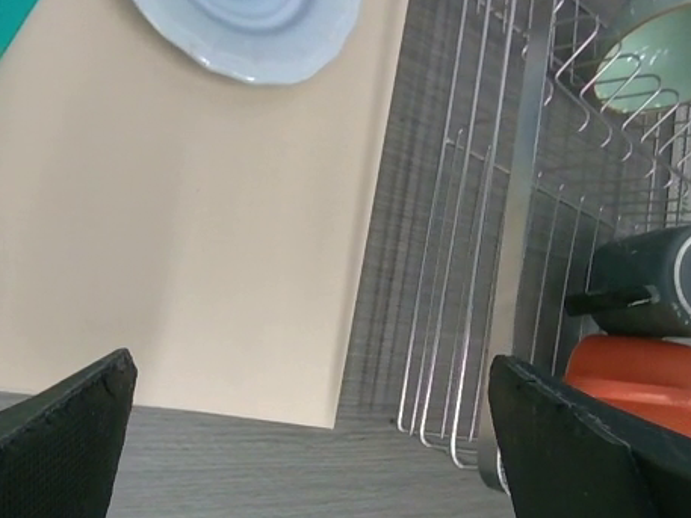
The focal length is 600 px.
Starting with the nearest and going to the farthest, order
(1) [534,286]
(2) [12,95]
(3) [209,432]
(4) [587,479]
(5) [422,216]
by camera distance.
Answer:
(4) [587,479], (2) [12,95], (3) [209,432], (5) [422,216], (1) [534,286]

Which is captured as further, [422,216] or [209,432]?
[422,216]

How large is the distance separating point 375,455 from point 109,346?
19.0 cm

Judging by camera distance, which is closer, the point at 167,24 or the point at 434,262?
the point at 167,24

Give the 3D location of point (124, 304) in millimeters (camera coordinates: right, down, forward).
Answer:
(-108, 22, 287)

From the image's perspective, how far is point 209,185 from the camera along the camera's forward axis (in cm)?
31.5

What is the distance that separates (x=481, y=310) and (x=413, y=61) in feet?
0.616

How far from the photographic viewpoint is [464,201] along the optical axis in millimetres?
446

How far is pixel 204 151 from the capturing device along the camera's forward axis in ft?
1.031

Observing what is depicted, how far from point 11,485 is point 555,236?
489 millimetres

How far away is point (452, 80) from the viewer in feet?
1.445

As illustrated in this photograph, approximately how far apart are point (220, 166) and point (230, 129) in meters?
0.022

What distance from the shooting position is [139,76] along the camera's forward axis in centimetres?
29.7

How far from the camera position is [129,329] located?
288 millimetres

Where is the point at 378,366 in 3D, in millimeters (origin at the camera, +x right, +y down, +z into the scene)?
(22, 71, 390)

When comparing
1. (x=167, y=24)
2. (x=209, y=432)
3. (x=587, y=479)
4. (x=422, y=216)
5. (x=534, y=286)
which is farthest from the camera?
(x=534, y=286)

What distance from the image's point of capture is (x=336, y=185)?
0.356m

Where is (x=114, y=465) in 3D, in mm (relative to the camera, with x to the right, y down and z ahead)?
(-53, 47, 131)

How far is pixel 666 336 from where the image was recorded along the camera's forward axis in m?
0.446

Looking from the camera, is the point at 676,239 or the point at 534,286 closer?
the point at 676,239

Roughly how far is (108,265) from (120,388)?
6.39 inches

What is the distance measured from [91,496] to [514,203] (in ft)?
0.833

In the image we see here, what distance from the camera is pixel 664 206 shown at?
2.075 ft
